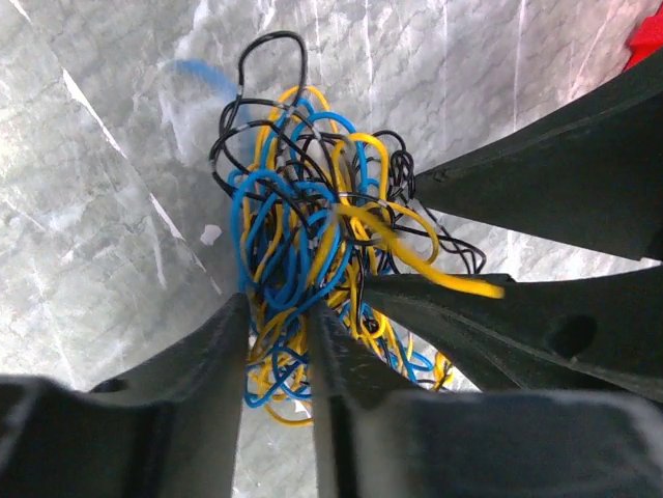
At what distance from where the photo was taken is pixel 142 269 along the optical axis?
13.7 centimetres

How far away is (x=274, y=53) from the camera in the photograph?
0.457 ft

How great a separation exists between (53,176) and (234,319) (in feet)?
0.210

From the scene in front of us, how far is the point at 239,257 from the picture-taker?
0.483 ft

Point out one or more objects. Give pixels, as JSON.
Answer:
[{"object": "cables", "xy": [304, 239]}]

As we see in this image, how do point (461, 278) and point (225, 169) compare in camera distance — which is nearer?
point (461, 278)

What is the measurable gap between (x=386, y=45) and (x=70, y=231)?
12.1 cm

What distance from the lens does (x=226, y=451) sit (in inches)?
4.18

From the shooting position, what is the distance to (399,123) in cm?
17.0

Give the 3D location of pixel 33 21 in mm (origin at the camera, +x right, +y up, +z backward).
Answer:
(-75, 57, -106)

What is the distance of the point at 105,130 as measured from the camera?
12.1 centimetres

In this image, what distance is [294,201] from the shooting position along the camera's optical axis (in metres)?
0.129

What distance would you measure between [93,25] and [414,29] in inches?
4.19

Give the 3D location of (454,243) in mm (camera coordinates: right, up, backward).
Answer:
(53, 2, -199)

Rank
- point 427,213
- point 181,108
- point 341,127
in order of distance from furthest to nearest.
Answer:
1. point 427,213
2. point 341,127
3. point 181,108

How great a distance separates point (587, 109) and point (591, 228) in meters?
0.039

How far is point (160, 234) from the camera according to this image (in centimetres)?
13.7

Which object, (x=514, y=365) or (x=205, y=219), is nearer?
(x=514, y=365)
